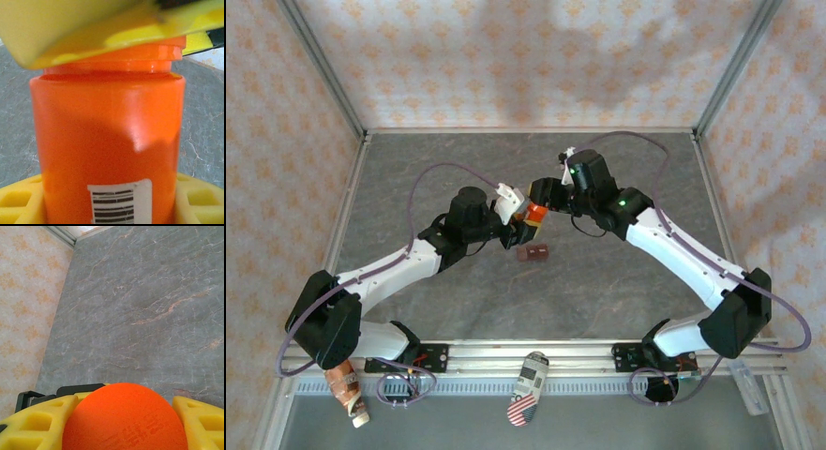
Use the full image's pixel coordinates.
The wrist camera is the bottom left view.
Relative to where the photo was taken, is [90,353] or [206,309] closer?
[206,309]

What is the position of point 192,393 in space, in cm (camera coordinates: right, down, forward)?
(13.7, 9.4, 30.0)

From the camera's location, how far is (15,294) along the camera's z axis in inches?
25.41

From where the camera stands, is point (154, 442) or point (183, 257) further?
point (183, 257)

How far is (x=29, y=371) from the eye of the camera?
2.306 feet

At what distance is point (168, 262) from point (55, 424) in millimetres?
414

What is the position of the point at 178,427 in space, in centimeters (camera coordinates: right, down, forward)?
(2.5, 3.3, 6.6)

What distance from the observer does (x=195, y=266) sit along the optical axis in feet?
1.15

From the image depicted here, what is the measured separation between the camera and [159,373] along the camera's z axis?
0.35 metres

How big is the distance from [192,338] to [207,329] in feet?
0.10

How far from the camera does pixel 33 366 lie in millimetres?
711

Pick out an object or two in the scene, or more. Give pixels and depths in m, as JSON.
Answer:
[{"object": "cap", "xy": [123, 427], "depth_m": 0.070}]

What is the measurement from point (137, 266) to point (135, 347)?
0.695ft

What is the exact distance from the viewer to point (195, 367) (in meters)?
0.31

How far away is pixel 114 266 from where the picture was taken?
1.706ft

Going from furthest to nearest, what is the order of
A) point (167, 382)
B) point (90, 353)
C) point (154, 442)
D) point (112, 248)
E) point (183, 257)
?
1. point (112, 248)
2. point (90, 353)
3. point (183, 257)
4. point (167, 382)
5. point (154, 442)

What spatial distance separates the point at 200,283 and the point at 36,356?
61.9 centimetres

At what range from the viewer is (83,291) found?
593 millimetres
